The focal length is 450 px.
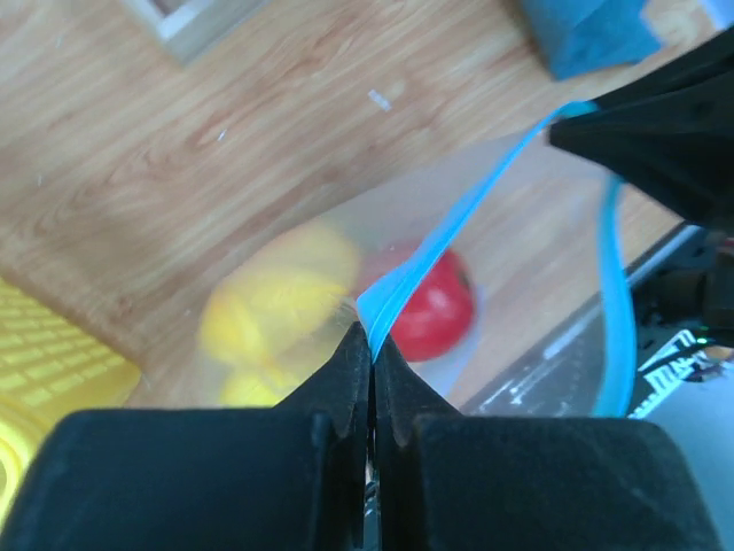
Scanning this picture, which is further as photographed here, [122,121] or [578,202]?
[578,202]

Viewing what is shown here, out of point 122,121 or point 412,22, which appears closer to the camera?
point 122,121

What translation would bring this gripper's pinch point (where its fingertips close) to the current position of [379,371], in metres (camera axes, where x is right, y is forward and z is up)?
(0.002, -0.046, -0.003)

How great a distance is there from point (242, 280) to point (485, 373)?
25.5 centimetres

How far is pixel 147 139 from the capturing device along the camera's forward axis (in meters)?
0.41

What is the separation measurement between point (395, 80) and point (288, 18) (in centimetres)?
11.8

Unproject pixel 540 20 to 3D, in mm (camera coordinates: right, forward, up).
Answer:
(163, 432, 253)

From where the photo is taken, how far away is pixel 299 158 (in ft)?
1.41

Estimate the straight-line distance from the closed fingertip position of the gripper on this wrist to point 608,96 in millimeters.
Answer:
142

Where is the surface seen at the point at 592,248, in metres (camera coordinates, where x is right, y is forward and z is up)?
(0.231, 0.472, 0.033)

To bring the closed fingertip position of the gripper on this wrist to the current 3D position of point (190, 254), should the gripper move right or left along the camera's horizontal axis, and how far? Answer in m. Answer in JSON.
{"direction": "left", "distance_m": 0.169}

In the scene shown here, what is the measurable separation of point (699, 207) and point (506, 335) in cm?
28.5

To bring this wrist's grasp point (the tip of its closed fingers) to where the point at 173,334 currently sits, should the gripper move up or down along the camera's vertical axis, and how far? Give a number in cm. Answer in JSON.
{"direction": "down", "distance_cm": 3.2}

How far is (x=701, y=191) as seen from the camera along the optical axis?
0.580 ft

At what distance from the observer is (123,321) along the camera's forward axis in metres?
0.40

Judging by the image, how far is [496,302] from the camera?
45.4cm

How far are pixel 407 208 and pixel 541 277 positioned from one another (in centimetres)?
15.7

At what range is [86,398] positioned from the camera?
0.902 ft

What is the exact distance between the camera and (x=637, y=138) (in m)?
0.18

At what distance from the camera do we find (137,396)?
1.327 feet

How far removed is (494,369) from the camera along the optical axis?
1.490ft

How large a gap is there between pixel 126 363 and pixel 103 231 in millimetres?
122

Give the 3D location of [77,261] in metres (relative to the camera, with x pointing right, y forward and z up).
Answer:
(-0.267, 0.398, 0.017)

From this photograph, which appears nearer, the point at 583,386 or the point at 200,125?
the point at 200,125
